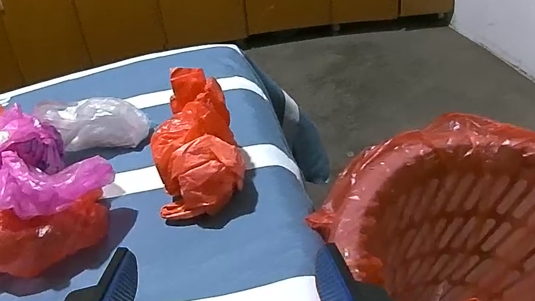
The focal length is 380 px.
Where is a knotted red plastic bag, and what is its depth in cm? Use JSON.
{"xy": [198, 159], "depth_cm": 23.0}
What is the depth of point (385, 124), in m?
1.153
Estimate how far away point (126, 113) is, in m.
0.316
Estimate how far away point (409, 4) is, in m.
1.675
